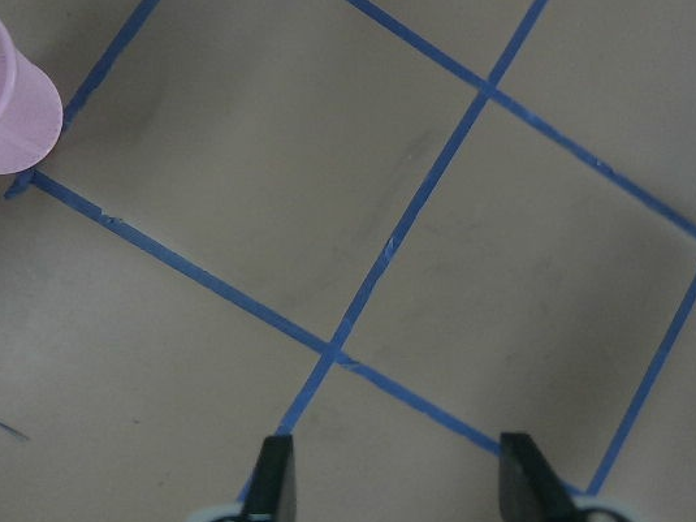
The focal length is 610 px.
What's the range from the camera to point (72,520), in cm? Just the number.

42.0

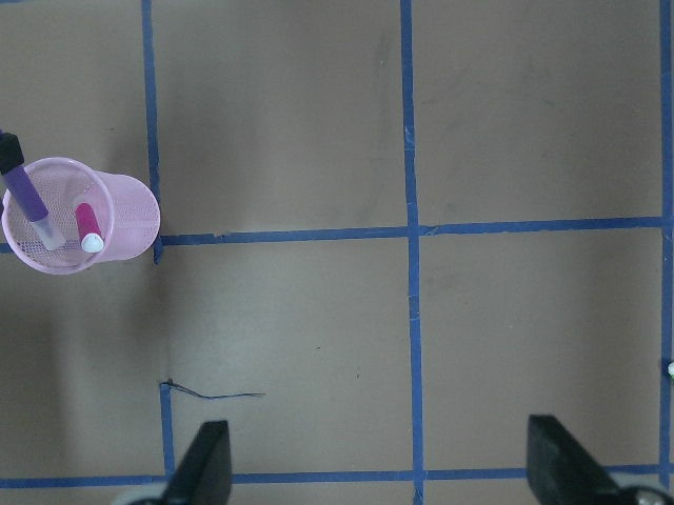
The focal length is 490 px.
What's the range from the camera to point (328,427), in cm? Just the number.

48.2

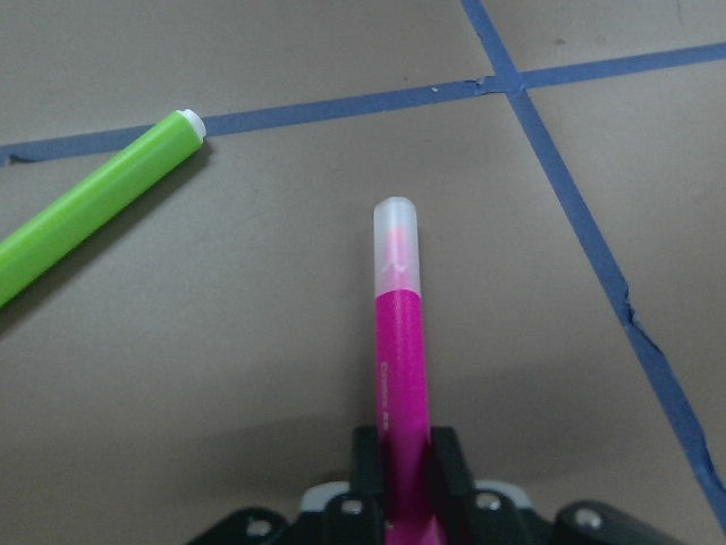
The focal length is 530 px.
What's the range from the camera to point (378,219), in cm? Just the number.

18.7

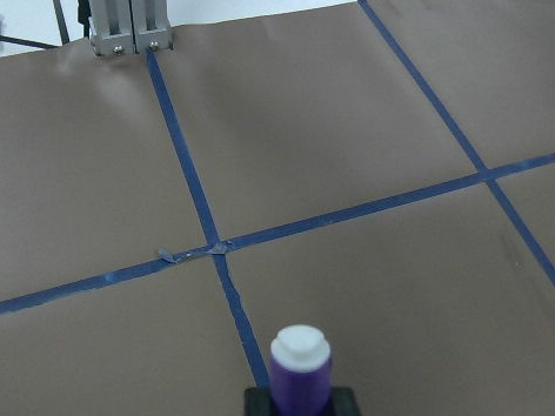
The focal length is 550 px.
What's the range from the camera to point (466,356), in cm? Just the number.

38.3

